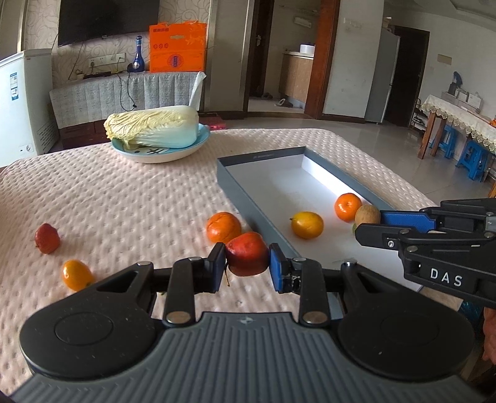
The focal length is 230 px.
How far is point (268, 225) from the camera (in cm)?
23.6
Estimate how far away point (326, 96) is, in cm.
252.6
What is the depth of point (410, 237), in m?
0.120
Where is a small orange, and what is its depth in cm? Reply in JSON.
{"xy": [77, 275], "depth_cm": 16.7}
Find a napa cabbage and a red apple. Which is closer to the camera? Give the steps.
Napa cabbage: pixel (155, 130), depth ≈ 39.9 cm
Red apple: pixel (247, 253), depth ≈ 13.8 cm
Comparison: 13.8 < 39.9
Closer: red apple
